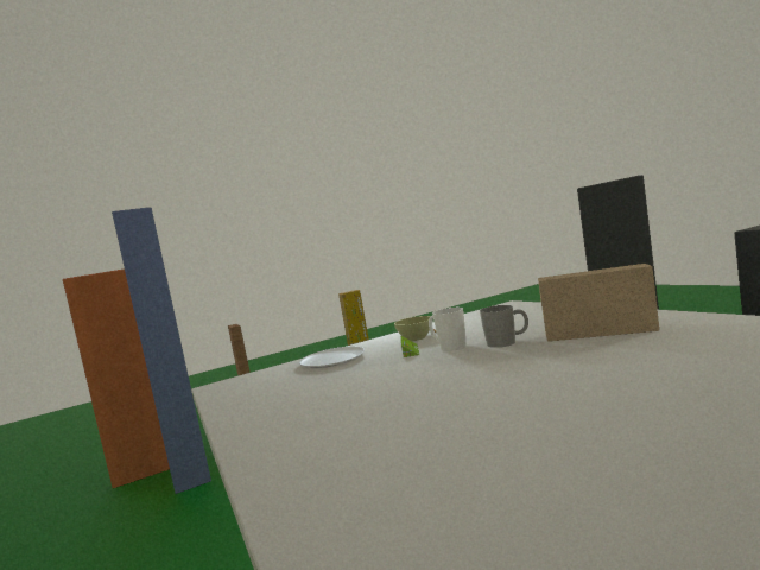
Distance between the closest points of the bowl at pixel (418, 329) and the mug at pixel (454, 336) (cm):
7.2
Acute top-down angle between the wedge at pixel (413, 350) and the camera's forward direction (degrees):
2
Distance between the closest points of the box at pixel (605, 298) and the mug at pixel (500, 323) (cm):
3.5
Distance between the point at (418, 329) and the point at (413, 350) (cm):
13.1
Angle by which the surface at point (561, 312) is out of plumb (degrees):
0
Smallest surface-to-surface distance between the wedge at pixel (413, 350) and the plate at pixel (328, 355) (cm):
10.0
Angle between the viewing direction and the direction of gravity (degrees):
84
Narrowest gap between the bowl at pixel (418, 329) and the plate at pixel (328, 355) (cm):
11.5
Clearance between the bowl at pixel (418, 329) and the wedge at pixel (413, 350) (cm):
2.7
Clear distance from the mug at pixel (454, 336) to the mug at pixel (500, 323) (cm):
4.0
